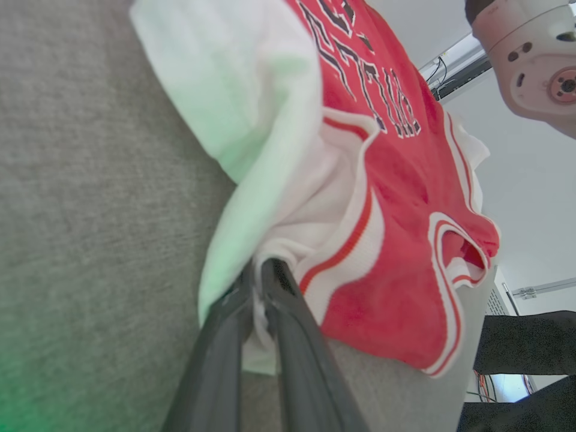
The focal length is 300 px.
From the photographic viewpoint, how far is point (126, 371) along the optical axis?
0.201 ft

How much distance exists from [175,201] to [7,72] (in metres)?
0.050

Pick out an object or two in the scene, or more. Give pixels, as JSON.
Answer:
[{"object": "garment", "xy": [401, 198]}]

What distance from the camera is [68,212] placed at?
61mm

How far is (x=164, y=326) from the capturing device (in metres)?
0.069

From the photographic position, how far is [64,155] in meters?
0.064

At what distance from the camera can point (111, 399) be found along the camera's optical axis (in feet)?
0.190

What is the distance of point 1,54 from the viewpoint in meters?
0.060

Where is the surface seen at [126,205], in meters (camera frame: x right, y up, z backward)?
(-0.041, 0.003, -0.070)

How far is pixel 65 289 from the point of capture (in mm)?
57

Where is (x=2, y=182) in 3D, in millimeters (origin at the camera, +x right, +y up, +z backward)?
(-60, 7, -54)

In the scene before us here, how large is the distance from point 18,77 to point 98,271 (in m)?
0.051

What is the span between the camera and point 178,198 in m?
0.081

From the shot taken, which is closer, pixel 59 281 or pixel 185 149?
pixel 59 281

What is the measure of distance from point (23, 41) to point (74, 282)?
63 mm

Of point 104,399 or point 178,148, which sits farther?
point 178,148
